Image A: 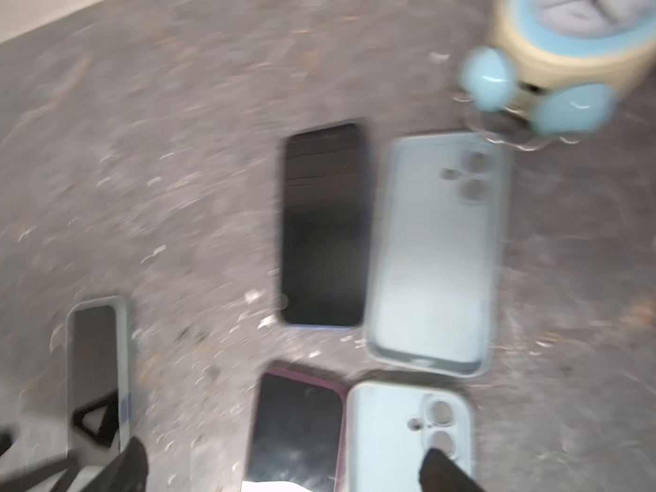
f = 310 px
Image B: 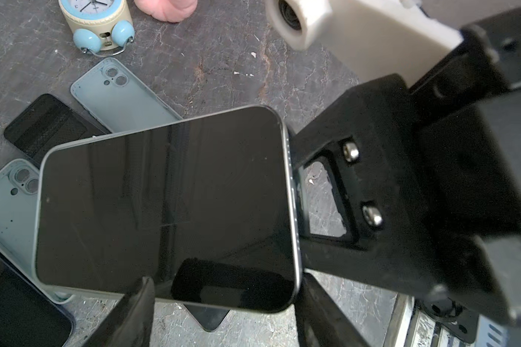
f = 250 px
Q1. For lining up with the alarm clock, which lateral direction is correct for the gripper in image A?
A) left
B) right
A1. B

